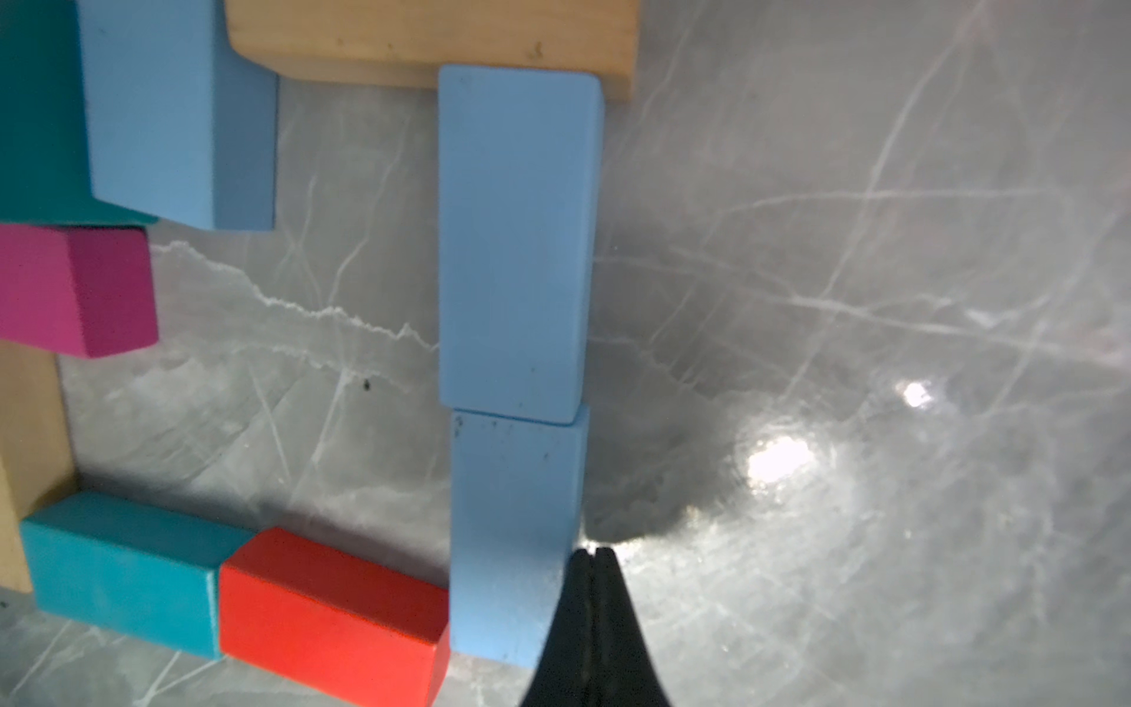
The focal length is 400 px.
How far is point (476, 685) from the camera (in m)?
0.120
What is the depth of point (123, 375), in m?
0.111
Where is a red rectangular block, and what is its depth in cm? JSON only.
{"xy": [331, 618], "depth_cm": 10.0}
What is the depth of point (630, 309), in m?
0.090
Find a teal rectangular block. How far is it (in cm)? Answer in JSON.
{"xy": [122, 570], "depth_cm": 10.6}
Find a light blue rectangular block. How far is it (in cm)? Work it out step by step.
Pixel: (514, 532)
Endpoints: (451, 534), (577, 537)
Size in pixels = √((577 - 451)² + (537 - 534)²) = 126 px
Real size ≈ 3.0 cm
Distance = focal length · real size / size in pixels = 400 · 3.0 / 126 = 9.5 cm
